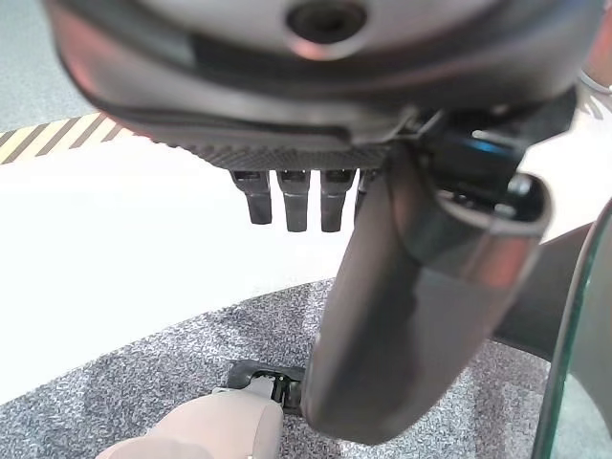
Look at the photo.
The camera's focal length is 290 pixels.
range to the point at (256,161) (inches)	3
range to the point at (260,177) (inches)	5
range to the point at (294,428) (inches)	17
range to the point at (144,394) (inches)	17
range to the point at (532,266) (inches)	12
